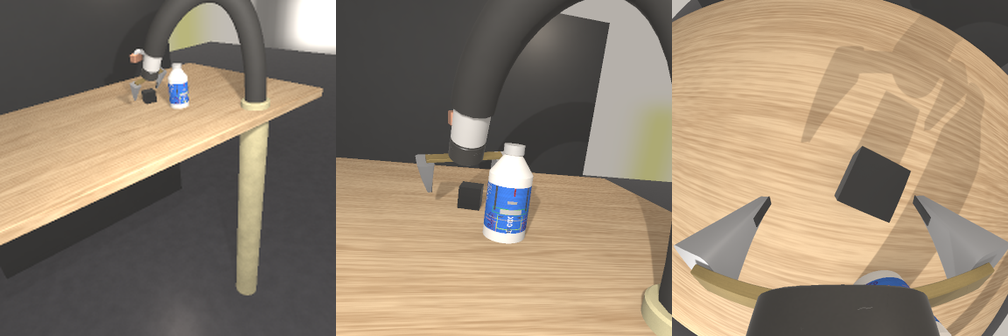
1. Work out which of the block at pixel column 872, row 184 and pixel column 973, row 62 is closer to the camera.
(A) pixel column 973, row 62
(B) the block at pixel column 872, row 184
B
2. Work out which of pixel column 849, row 130 and pixel column 1000, row 104 is closer to the camera.
(A) pixel column 849, row 130
(B) pixel column 1000, row 104
A
3. Work out which of pixel column 727, row 152 and pixel column 966, row 148 is closer to the camera.
(A) pixel column 966, row 148
(B) pixel column 727, row 152
B
4. Give me the depth of pixel column 958, row 175.
(A) 26.6 centimeters
(B) 9.3 centimeters
(C) 15.7 centimeters
C
5. distance camera pixel column 908, row 282
(A) 4.7 centimeters
(B) 8.2 centimeters
(C) 24.7 centimeters
(D) 14.2 centimeters
D
6. Between the block at pixel column 872, row 184 and pixel column 727, row 152, how far is it?
(A) 29.5 centimeters
(B) 20.6 centimeters
(C) 14.4 centimeters
C
7. How distant is pixel column 1000, row 104 from pixel column 908, row 282?
(A) 18.9 centimeters
(B) 33.4 centimeters
B
